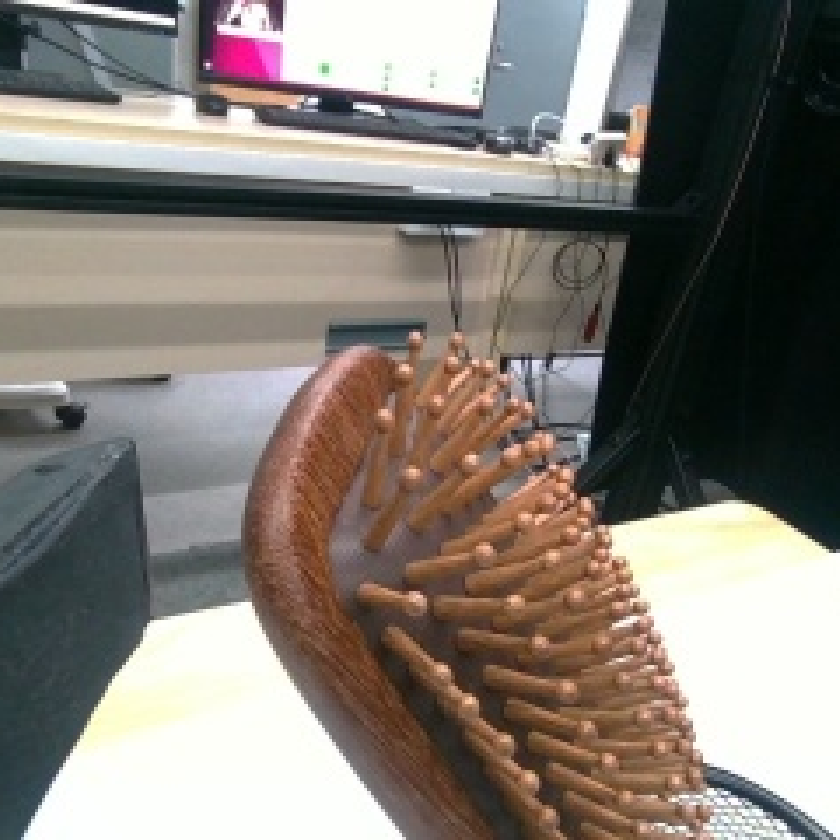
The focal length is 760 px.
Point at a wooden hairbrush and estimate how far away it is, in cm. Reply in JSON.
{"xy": [453, 607], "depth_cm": 10.2}
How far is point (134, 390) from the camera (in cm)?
198.0
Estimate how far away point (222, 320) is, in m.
1.34
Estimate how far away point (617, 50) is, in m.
4.58
